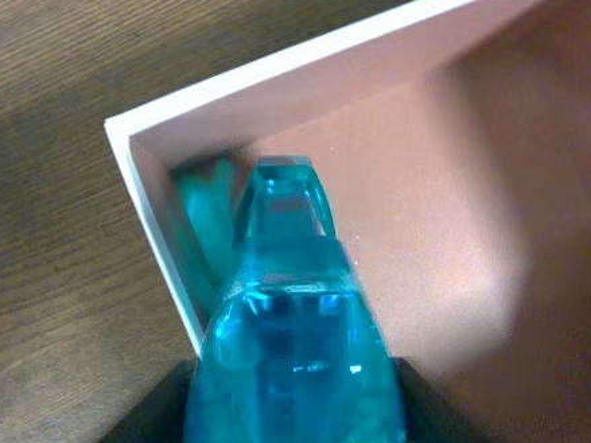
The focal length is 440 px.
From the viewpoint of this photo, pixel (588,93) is 0.20 meters away.
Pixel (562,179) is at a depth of 0.22 meters.
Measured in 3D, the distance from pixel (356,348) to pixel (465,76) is 0.19 meters.
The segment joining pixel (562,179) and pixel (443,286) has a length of 0.08 meters.
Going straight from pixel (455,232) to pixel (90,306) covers 0.18 meters.
